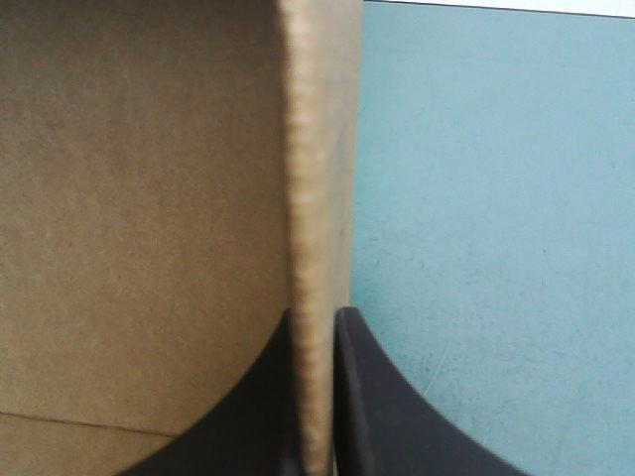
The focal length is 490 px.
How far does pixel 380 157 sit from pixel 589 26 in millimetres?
216

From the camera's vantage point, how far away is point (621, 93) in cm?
39.1

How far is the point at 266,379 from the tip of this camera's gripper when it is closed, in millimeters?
39

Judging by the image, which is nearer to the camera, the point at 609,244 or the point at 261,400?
the point at 261,400

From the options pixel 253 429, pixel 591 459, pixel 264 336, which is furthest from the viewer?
pixel 591 459

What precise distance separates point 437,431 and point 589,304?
0.312m

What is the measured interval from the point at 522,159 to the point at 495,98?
59 millimetres

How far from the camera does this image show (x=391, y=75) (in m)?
0.425

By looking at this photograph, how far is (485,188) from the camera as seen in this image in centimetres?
37.4

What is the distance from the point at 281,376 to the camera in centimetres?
8.6

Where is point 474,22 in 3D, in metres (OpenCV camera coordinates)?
(0.140, -0.171, 0.438)

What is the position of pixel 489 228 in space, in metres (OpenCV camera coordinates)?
(0.127, 0.010, 0.361)

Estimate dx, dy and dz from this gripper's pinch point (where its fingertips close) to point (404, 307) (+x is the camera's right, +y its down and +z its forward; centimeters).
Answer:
(6.1, 3.4, 22.4)

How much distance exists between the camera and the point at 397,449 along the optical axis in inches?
2.55

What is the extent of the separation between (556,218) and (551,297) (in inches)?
2.32

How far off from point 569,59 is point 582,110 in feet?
0.166

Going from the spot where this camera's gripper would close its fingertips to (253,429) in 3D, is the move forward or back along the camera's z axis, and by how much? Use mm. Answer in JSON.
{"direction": "back", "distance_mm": 53}

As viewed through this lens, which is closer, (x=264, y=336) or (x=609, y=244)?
(x=264, y=336)

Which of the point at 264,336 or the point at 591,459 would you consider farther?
the point at 591,459

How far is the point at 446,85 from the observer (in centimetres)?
41.4

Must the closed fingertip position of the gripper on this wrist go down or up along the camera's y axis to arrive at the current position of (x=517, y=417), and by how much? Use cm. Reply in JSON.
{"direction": "down", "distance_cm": 9.6}

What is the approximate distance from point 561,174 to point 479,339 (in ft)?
0.466

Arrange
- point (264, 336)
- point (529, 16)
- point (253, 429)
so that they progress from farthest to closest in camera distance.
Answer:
point (529, 16) → point (264, 336) → point (253, 429)

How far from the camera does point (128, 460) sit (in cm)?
17.9

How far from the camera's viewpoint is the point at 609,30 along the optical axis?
1.371ft

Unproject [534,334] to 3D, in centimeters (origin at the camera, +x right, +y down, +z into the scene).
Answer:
(14.5, 8.0, 32.9)

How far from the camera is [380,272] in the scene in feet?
1.176
